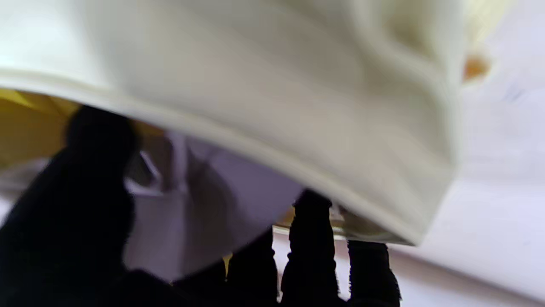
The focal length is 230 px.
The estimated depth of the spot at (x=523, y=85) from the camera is 7 centimeters.
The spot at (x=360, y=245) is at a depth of 12 centimeters.
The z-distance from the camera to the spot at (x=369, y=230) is 12 centimeters.
